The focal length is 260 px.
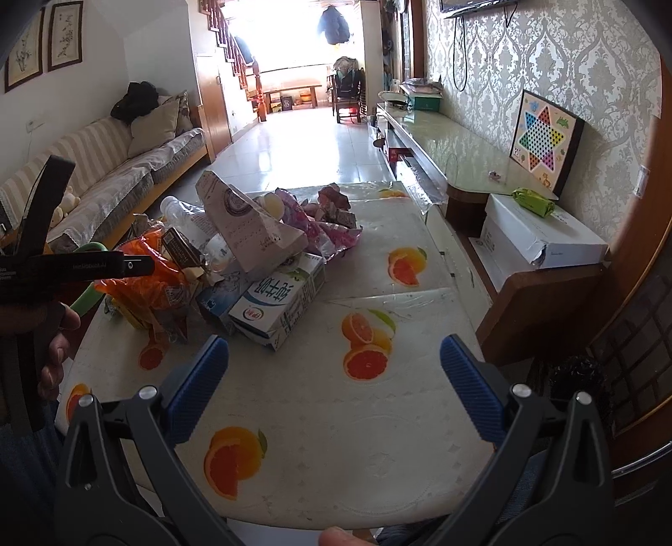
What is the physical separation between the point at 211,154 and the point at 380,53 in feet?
7.078

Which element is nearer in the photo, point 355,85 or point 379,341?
point 379,341

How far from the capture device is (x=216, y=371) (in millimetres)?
93

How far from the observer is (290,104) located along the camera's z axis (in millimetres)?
3992

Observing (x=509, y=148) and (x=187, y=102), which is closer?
(x=509, y=148)

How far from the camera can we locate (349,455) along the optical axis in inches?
6.26

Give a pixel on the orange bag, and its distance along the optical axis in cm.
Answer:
(148, 281), 20.2 cm

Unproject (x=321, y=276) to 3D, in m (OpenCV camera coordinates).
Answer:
(-0.015, 0.015, 0.285)

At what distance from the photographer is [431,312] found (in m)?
0.256

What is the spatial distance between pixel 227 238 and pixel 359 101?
3081 mm

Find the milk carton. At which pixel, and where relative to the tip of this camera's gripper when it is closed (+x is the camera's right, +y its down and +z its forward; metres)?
[279,302], offset (-0.052, 0.000, 0.107)

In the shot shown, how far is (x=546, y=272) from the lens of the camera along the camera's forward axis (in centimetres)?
37.0

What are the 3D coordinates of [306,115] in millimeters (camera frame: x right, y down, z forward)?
(-416, -2185, 3373)

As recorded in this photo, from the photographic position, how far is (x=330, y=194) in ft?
1.173

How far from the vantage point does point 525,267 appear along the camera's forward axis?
415mm

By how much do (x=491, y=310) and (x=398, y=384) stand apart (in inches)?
13.87

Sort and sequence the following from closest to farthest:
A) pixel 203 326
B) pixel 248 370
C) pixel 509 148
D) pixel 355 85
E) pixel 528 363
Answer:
pixel 248 370 < pixel 203 326 < pixel 528 363 < pixel 509 148 < pixel 355 85

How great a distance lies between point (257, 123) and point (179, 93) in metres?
1.776

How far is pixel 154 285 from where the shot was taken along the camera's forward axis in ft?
0.665
